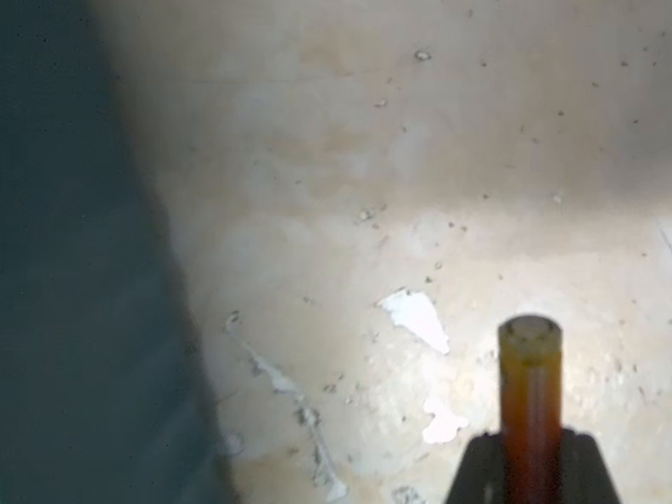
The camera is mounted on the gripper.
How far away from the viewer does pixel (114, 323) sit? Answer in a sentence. Relative to the camera, pixel (114, 323) sits at a depth of 13.6 cm.
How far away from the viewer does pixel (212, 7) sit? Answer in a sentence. Relative to the camera, pixel (212, 7) sits at a depth of 14.2 cm.
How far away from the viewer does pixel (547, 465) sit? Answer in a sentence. Relative to the camera, pixel (547, 465) sits at a depth of 8.5 cm.
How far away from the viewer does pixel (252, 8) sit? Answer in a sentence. Relative to the camera, pixel (252, 8) sits at a depth of 13.9 cm.
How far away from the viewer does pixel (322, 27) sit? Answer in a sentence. Relative to the camera, pixel (322, 27) sits at a depth of 13.6 cm.
